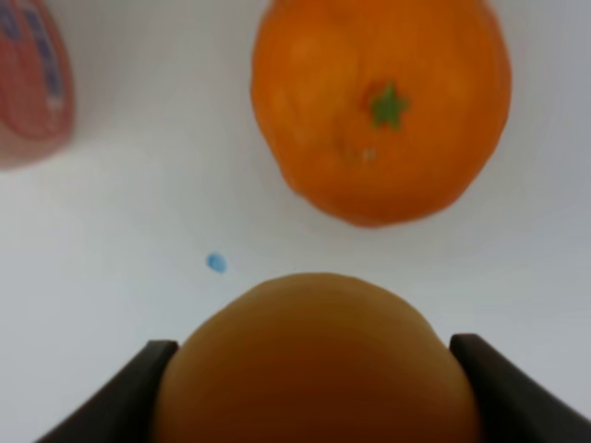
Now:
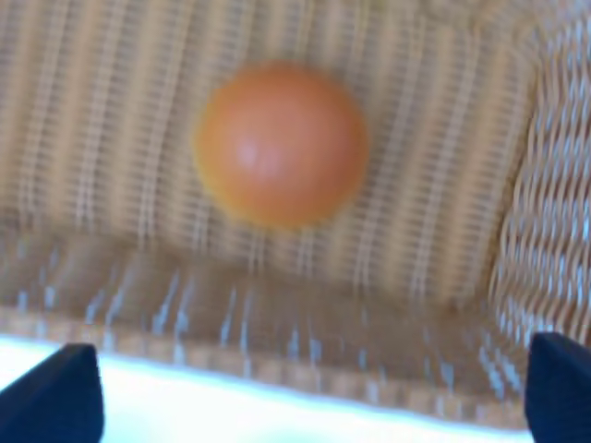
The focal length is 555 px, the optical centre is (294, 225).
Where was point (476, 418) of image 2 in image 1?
out of view
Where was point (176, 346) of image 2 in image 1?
out of view
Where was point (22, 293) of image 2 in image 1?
out of view
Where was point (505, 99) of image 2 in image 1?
out of view
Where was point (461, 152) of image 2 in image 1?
out of view
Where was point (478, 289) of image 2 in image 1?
out of view
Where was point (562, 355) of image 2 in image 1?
on the gripper
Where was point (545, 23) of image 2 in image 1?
out of view
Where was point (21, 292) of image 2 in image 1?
out of view
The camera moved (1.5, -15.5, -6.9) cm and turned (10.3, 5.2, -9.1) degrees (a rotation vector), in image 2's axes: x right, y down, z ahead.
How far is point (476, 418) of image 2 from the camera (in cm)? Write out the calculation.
Same point in image 1: out of view, so can't triangulate
Estimated depth ≈ 19.7 cm
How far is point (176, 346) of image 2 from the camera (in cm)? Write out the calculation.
Same point in image 1: out of view, so can't triangulate
Estimated depth ≈ 18.9 cm
